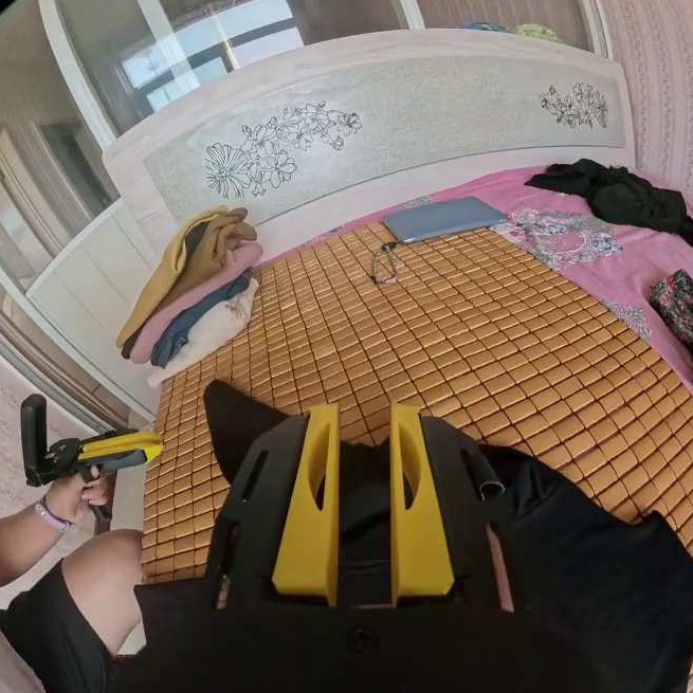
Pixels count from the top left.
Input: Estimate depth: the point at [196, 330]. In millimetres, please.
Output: Around 522 mm
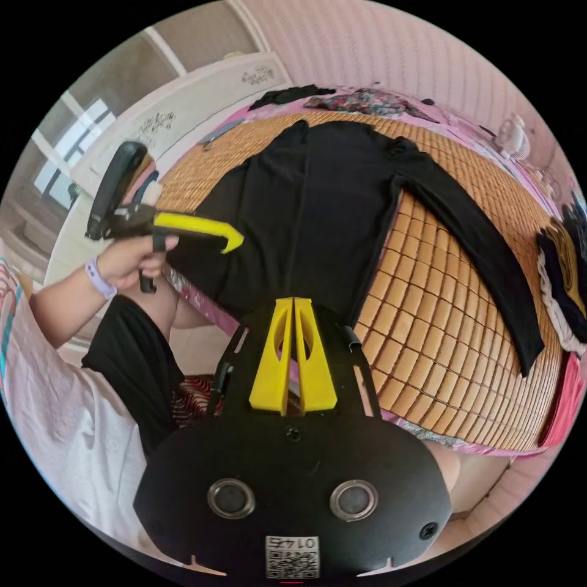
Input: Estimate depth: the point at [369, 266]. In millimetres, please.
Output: Around 200 mm
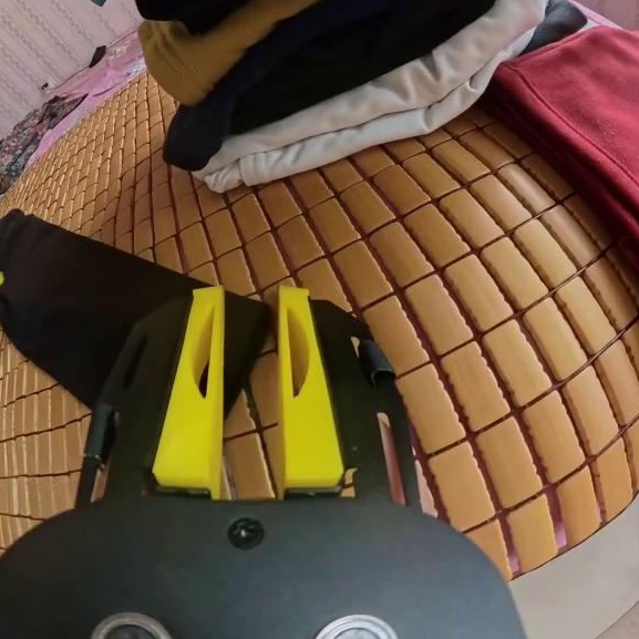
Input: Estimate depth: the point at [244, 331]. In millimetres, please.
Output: Around 152 mm
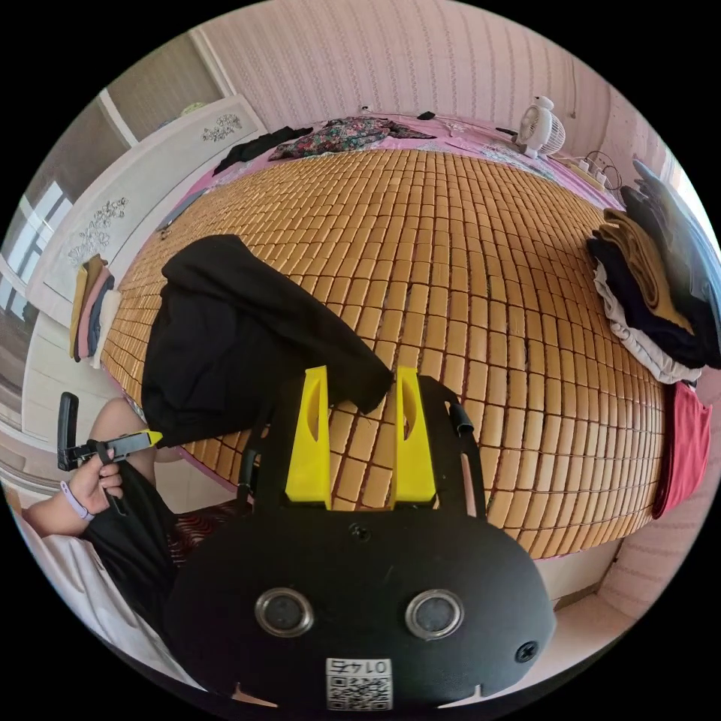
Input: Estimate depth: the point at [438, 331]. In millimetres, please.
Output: Around 191 mm
